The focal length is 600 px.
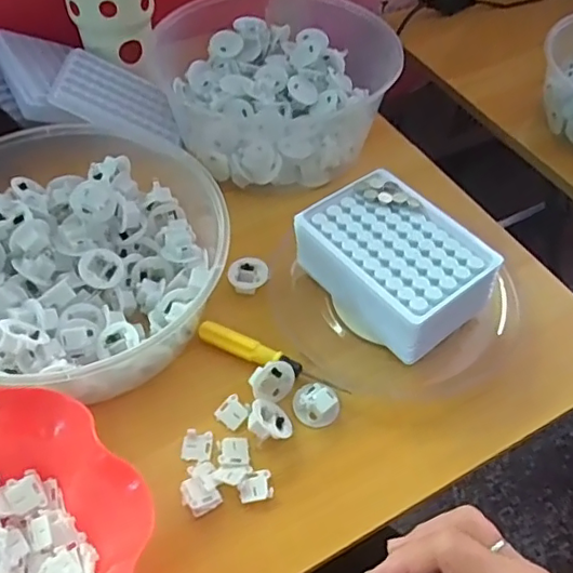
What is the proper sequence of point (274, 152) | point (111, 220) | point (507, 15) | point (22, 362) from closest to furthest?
1. point (22, 362)
2. point (111, 220)
3. point (274, 152)
4. point (507, 15)

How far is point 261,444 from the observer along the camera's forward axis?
40.9cm

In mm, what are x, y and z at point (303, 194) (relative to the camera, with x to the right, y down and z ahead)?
(16, -87, 568)

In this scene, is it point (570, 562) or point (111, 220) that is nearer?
point (111, 220)

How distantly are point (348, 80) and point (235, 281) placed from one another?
0.257 m

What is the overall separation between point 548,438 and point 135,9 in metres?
0.909

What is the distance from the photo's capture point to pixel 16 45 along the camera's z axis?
1.958 feet

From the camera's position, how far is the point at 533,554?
918 millimetres

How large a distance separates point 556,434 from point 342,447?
77.9cm

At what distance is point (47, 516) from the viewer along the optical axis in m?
0.356

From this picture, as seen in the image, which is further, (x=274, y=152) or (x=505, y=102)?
(x=505, y=102)

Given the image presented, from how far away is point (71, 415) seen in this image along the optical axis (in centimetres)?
35.7

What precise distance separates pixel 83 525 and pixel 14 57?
1.461ft

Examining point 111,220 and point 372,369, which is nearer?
point 372,369

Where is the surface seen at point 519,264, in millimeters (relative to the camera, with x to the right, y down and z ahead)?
(198, -19, 513)

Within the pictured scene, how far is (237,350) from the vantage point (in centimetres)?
44.6

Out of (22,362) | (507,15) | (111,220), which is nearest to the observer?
(22,362)

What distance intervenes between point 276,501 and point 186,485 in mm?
58

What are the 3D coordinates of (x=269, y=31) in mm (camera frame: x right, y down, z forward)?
(-17, -258, 612)

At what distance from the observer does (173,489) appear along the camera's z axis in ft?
1.257

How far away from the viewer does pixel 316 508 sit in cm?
38.6

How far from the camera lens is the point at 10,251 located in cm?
45.1

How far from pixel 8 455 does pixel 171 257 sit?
7.16 inches
